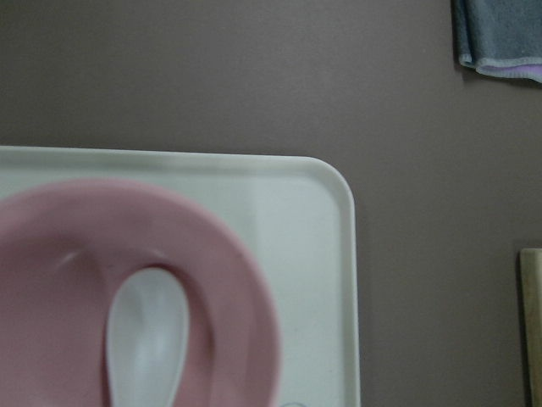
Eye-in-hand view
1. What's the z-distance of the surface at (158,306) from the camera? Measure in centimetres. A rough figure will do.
I'd say 21 centimetres.
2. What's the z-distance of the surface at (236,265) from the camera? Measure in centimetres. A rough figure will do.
It's 19 centimetres away.
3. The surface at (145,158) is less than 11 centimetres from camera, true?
Nope
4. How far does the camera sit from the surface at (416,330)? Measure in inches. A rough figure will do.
Approximately 11 inches.
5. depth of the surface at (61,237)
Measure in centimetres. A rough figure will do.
About 18 centimetres.
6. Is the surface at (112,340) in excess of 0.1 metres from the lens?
Yep
